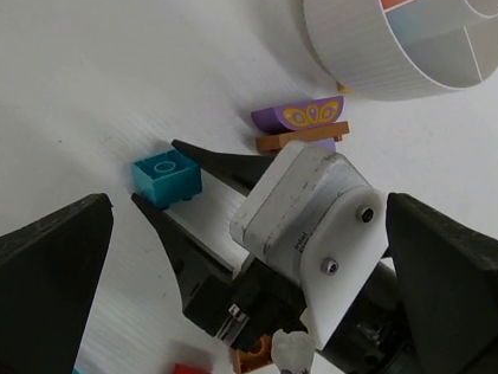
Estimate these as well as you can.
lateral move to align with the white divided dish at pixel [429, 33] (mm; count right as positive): 125
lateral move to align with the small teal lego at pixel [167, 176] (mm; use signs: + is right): -50
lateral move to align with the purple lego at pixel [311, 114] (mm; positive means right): 41
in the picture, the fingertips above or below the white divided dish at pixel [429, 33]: below
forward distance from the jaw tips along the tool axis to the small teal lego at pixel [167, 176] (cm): 7.9
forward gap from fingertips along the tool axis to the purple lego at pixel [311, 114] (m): 0.148
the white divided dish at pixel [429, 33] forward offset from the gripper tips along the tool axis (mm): 191
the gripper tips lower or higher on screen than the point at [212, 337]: higher
